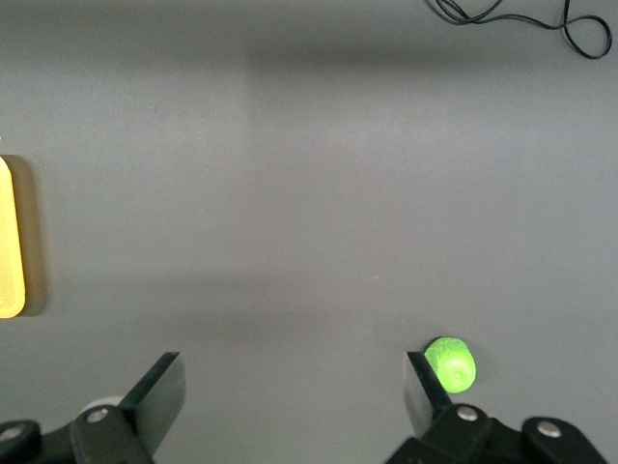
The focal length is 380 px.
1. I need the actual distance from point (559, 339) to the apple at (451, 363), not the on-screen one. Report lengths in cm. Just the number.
20.9
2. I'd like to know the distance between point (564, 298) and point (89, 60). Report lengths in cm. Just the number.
82.5
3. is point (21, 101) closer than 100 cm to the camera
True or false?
true
